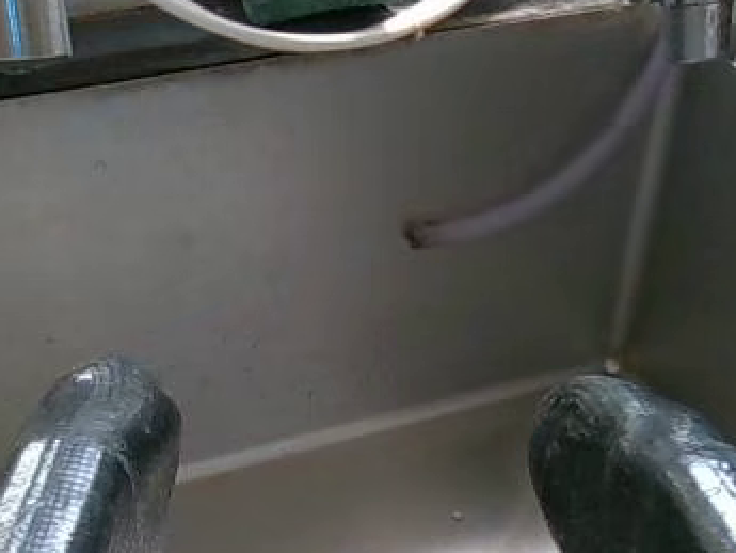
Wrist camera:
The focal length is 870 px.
What's the distance between the surface at 372,389 and the surface at 103,54? I need it in cm. Return JSON.
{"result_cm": 22.8}
Which is closest to the camera between the surface at 423,250 and the surface at 103,54? Return JSON.
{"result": "surface at 103,54"}
Need to know the nearer one: the surface at 146,513 or the surface at 372,389. Return JSON.
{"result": "surface at 146,513"}
Depth of the surface at 662,127 from the viewer? I need it in cm. Return JSON.
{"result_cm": 45.3}
dist the surface at 146,513 to the surface at 468,212? I need it in cm. Return JSON.
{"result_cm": 37.5}
